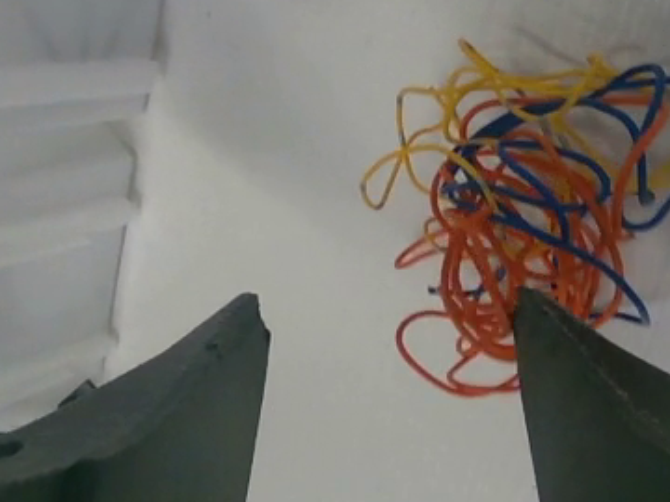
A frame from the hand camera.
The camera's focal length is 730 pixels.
Given the spot at pixel (382, 229) and the spot at pixel (499, 112), return the one farther from the camera.
the spot at pixel (382, 229)
From where this photo was taken, how far away is the spot at pixel (8, 17)?
0.249 m
Depth of the spot at pixel (108, 356) from the viewer?
0.405 m
What's the distance from my viewpoint to the spot at pixel (388, 30)?
0.215 m
Range to the spot at pixel (352, 173)?
0.240 m
In this picture, how far from the camera is the spot at pixel (391, 132)?
0.223 m
